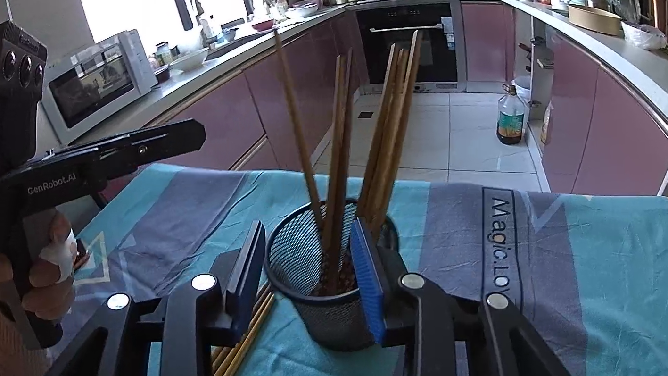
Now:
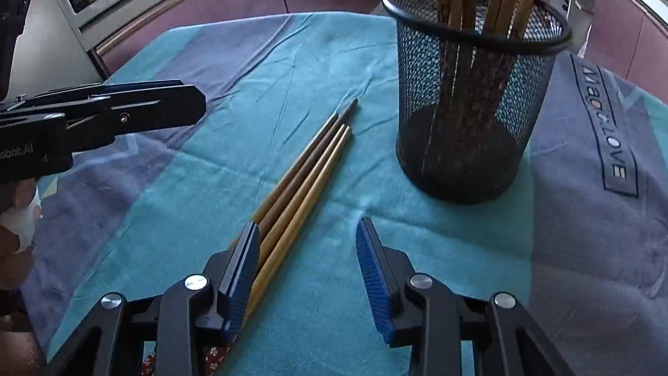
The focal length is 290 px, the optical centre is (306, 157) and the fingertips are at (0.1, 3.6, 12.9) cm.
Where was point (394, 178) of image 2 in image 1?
[299, 333]
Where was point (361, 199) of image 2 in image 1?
[276, 347]
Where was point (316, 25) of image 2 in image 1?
[263, 186]
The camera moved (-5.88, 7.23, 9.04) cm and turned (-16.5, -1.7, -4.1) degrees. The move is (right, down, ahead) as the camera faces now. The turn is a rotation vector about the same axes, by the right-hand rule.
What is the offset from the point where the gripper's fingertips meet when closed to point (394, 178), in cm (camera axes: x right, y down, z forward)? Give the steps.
In image 1: (299, 333)
Lens distortion: too large to triangulate
Depth ≈ 16.3 cm
Right of the camera ≈ 5.1 cm
Down from the camera ≈ 1.2 cm
Offset = (right, down, depth) - fingertips = (5.1, 1.2, 16.3) - (0.1, 3.6, 12.9) = (5.0, -2.4, 3.4) cm
Is that point where the fingertips would close? no
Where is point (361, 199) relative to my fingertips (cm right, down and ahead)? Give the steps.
In image 1: (276, 347)
Lens distortion: too large to triangulate
Depth ≈ 15.8 cm
Right of the camera = (x - centre x) · depth / focal length = (361 - 306) · 15.8 / 290 = 3.0 cm
Down from the camera = (y - centre y) · depth / focal length = (199 - 157) · 15.8 / 290 = 2.3 cm
Offset = (right, down, depth) - fingertips = (3.0, 2.3, 15.8) - (0.1, 3.6, 12.9) = (2.9, -1.3, 2.9) cm
Is that point where the fingertips would close? no
